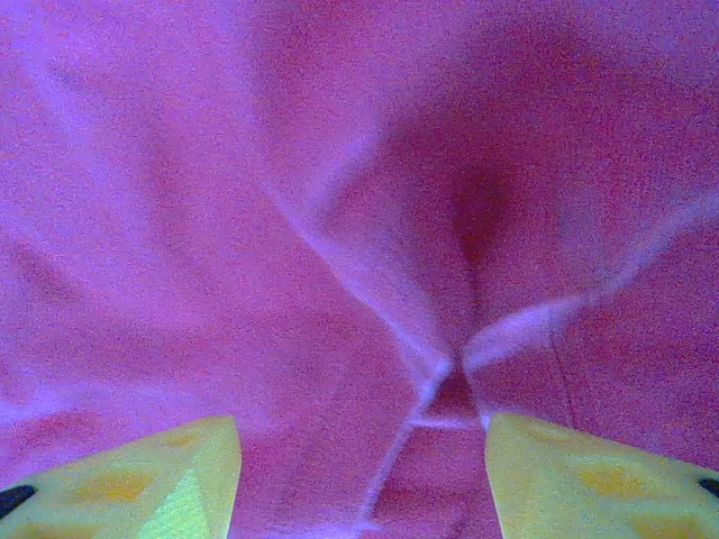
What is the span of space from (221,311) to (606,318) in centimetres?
10.7

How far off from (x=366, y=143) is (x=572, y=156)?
1.83 inches

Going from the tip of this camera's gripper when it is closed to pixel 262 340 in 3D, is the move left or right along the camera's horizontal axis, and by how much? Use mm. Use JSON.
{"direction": "left", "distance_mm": 30}

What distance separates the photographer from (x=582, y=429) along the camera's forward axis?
0.362ft

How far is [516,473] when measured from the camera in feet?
0.252

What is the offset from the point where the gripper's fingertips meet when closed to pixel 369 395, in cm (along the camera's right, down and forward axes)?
(0.3, 0.2, 3.7)

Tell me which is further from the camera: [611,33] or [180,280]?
[180,280]

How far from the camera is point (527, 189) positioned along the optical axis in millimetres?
99

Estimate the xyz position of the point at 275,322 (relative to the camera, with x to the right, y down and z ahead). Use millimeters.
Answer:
(-24, 16, 135)

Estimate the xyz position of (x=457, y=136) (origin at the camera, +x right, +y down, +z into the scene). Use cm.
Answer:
(2.4, -3.1, 10.1)

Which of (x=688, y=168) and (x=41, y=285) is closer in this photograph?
(x=688, y=168)

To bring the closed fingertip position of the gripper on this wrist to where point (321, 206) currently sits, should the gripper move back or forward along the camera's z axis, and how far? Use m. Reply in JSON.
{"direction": "forward", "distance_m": 0.024}

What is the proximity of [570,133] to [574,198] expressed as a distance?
14 millimetres

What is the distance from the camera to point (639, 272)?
9.6cm

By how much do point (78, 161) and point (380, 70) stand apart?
0.102 m

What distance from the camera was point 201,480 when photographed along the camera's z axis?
74 mm

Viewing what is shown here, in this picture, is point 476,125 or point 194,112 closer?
point 476,125

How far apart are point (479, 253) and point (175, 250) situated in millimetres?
91

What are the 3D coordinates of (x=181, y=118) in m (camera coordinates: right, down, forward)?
(-0.049, -0.043, 0.123)

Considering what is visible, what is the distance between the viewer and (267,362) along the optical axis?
13.8cm

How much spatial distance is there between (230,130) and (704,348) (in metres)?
0.126

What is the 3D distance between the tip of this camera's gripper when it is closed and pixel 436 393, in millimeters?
36

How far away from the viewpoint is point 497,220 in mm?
104

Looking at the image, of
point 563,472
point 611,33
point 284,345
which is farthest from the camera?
point 284,345

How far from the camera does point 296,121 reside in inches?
4.46

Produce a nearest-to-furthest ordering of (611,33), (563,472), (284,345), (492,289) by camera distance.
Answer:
1. (563,472)
2. (611,33)
3. (492,289)
4. (284,345)

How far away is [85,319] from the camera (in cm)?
15.6
